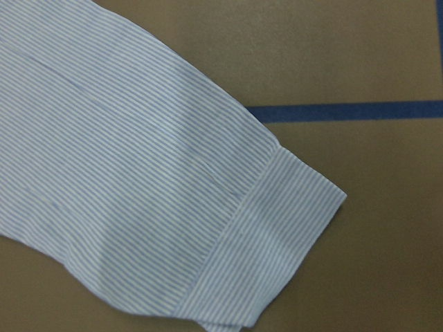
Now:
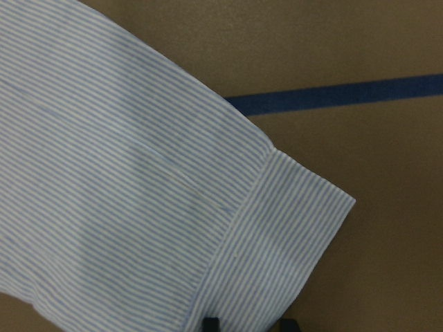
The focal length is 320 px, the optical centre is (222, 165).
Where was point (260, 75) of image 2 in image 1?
[272, 91]
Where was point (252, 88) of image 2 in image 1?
[265, 101]
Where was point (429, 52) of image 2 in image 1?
[415, 83]
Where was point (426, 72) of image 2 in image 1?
[412, 99]
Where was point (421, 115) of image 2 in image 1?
[406, 134]
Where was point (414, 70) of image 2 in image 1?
[401, 96]
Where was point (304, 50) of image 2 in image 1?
[310, 74]
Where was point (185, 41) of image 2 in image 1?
[213, 60]
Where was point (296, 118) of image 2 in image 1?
[299, 128]
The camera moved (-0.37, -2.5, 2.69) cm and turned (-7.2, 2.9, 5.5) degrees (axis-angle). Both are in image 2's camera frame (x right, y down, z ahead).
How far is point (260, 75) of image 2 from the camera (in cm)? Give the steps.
In image 1: (272, 91)
Lens distortion: small
Without the rotation = (272, 91) rotated by (7.2, -2.9, -5.5) degrees = (248, 44)
Disparity in y = 44 − 75 = -31 px
Pixels from centre = 44 − 165 = -121 px
Depth = (focal length × move down − pixels from centre × move ahead) ÷ disparity = (320 × (-2.5) − (-121) × 2.69) ÷ (-31) = (-800 − (-325.49)) ÷ (-31) = -474.51 ÷ (-31) = 15.3 cm
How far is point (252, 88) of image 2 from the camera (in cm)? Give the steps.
In image 1: (265, 101)
Lens distortion: small
Without the rotation = (265, 101) rotated by (7.2, -2.9, -5.5) degrees = (241, 55)
Disparity in y = 55 − 88 = -33 px
Pixels from centre = 55 − 165 = -110 px
Depth = (focal length × move down − pixels from centre × move ahead) ÷ disparity = (320 × (-2.5) − (-110) × 2.69) ÷ (-33) = (-800 − (-295.9)) ÷ (-33) = -504.1 ÷ (-33) = 15.3 cm
